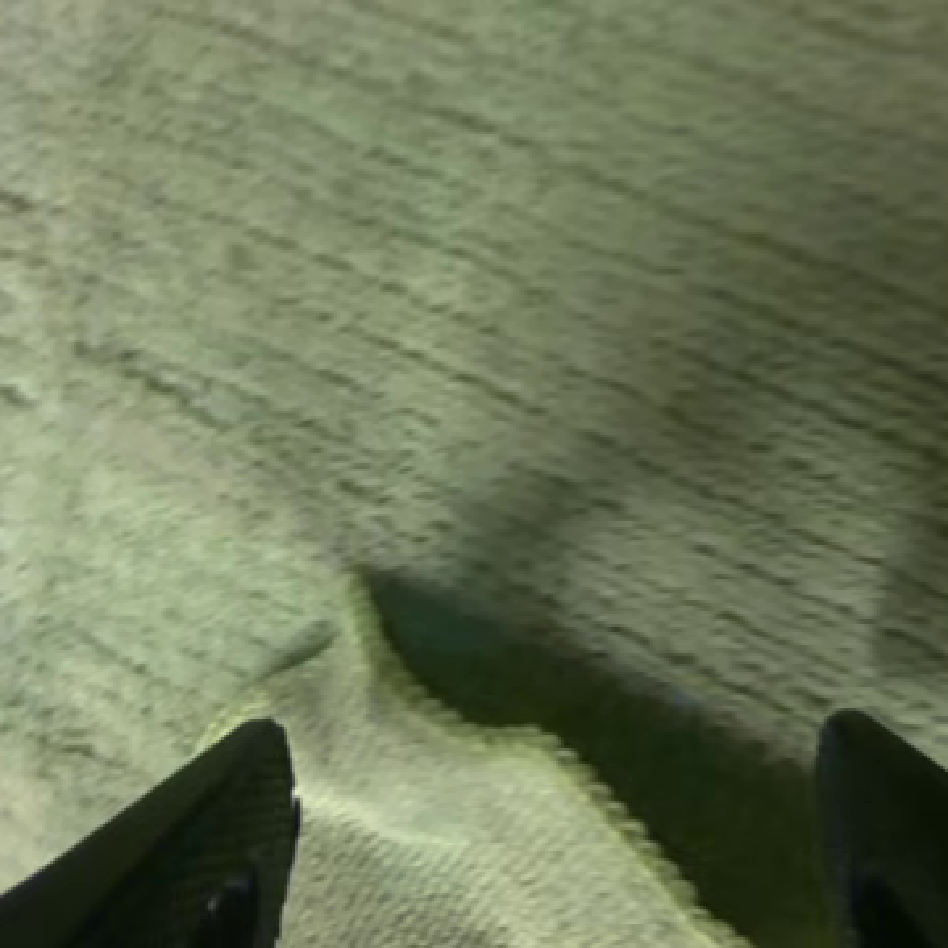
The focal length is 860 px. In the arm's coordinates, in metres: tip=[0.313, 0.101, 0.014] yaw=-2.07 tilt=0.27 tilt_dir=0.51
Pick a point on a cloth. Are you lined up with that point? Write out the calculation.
Cloth: pixel (772, 346)
Spot straight below the gripper: (586, 661)
Error right in the picture: about 0.022 m
Error up in the picture: about 0.046 m
Picture right, in the arm's axes = (cos(yaw), sin(yaw)) = (cos(-2.07), sin(-2.07)) = (-0.479, -0.878)
Picture up, in the arm's axes = (-sin(yaw), cos(yaw)) = (0.878, -0.479)
Move = error right * picture right + error up * picture up = 0.022 * (-0.479, -0.878) + 0.046 * (0.878, -0.479) = (0.030, -0.041) m
Target = tip + move = (0.313, 0.101) + (0.030, -0.041) = (0.343, 0.060) m
Distance to move = sqrt(0.030^2 + (-0.041)^2) = 0.051 m
Lined up (within 0.02 m)? 0.051 >= 0.02, so no
